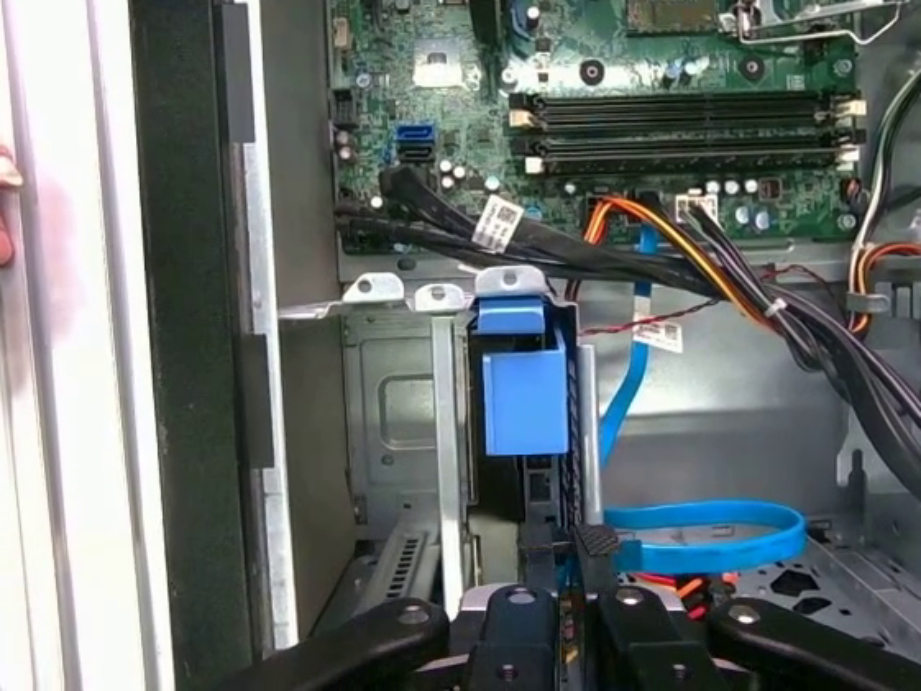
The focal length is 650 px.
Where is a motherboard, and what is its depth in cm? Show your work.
Position in the image: (545, 54)
Edge pixels: (332, 72), (852, 72)
Span in the image = 852 - 332 = 520 px
Actual span: about 24.2 cm
Depth = focal length * actual span / span in the image = 650 * 24.2 / 520 = 30.2 cm
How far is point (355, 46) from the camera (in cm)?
29.7
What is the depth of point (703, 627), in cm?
10.5
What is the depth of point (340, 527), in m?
0.286
